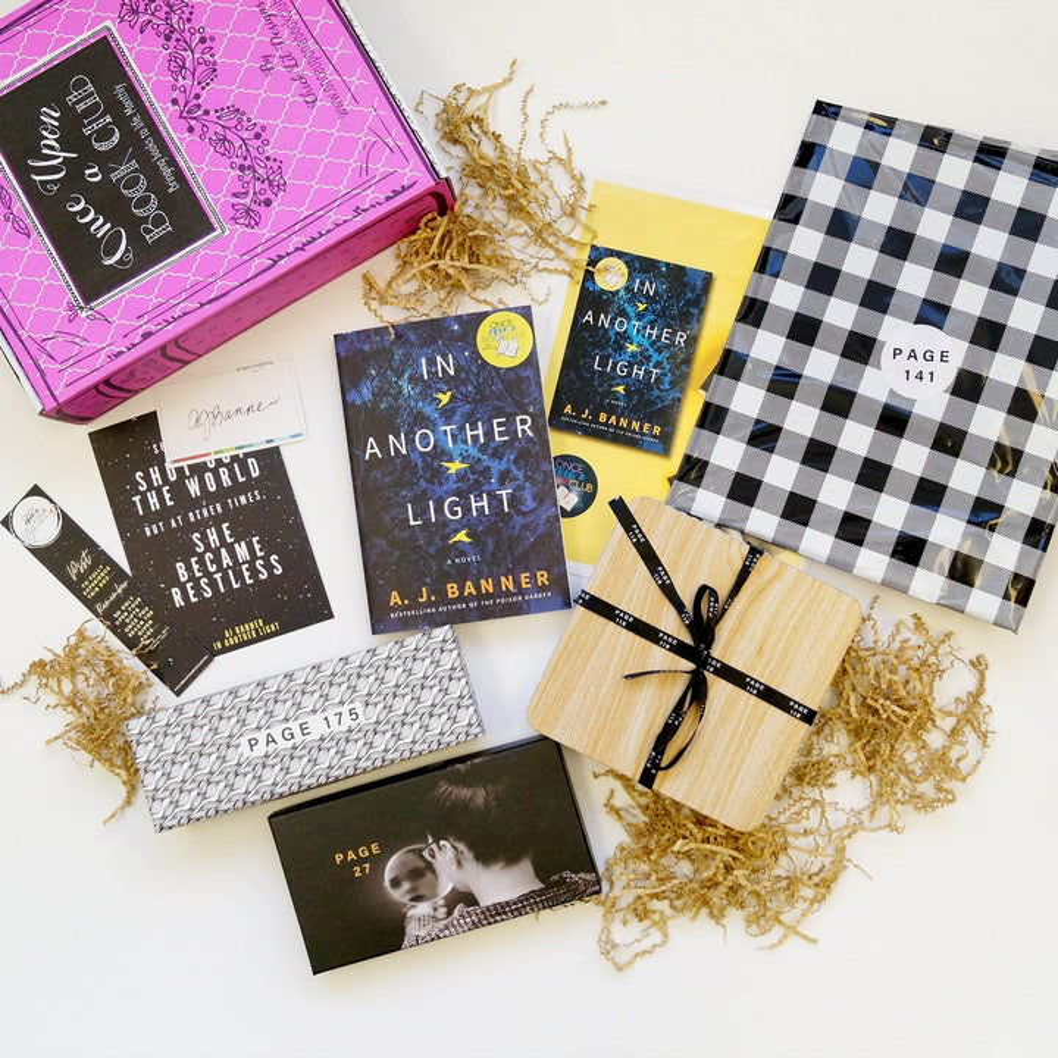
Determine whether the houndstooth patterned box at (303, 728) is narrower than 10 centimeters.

yes

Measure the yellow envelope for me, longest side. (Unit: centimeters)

approximately 26.3 centimeters

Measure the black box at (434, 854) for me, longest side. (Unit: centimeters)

approximately 20.2 centimeters

